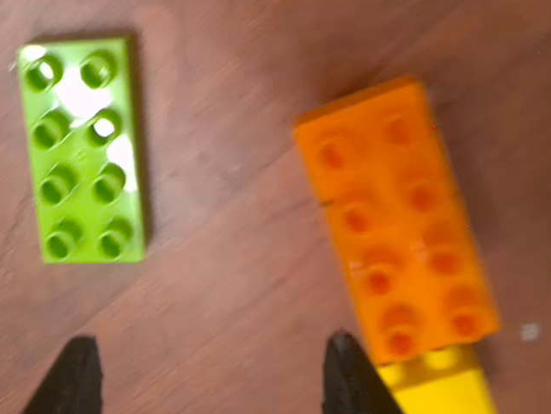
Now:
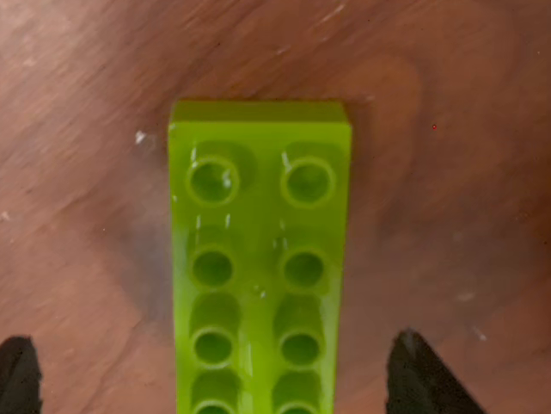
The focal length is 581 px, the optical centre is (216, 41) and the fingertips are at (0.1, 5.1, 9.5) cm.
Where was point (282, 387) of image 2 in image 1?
[102, 226]
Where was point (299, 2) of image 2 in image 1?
out of view
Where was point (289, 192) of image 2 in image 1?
[82, 80]
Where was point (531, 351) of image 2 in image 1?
[285, 209]
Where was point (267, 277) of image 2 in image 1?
[84, 146]
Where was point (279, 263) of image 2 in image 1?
[85, 133]
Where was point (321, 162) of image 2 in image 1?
[102, 60]
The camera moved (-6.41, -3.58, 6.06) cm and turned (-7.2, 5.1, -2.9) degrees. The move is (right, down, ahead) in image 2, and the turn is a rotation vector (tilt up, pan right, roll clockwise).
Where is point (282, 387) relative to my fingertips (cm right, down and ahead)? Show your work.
In image 1: (102, 226)
Lens distortion: small
With the camera's turn undone = (102, 226) rotated by (7.2, -5.1, 2.9) degrees = (44, 144)
Disparity in y = 144 − 387 = -243 px
Pixels from centre = 144 − 41 = 103 px
Depth = (focal length × move down − pixels from centre × move ahead) / disparity = (581 × (-3.58) − 103 × 6.06) / (-243) = (-2079.98 − 624.18) / (-243) = -2704.16 / (-243) = 11.1 cm
Right of the camera ≈ 1.3 cm
Down from the camera ≈ 6.2 cm
From the fingertips = (right, down, depth) − fingertips = (1.3, 6.2, 11.1) − (0.1, 5.1, 9.5) = (1.2, 1.1, 1.6) cm
Between the fingers? maybe
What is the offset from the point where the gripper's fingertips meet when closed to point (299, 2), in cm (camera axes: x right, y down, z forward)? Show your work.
In image 1: out of view, so can't triangulate
Estimated depth ≈ 10.4 cm
Right of the camera = (x − centre x) × depth / focal length = (299 − 216) × 10.4 / 581 = 1.5 cm
Down from the camera = (y − centre y) × depth / focal length = (2 − 41) × 10.4 / 581 = -0.7 cm
From the fingertips = (right, down, depth) − fingertips = (1.5, -0.7, 10.4) − (0.1, 5.1, 9.5) = (1.4, -5.8, 0.9) cm
Between the fingers? no
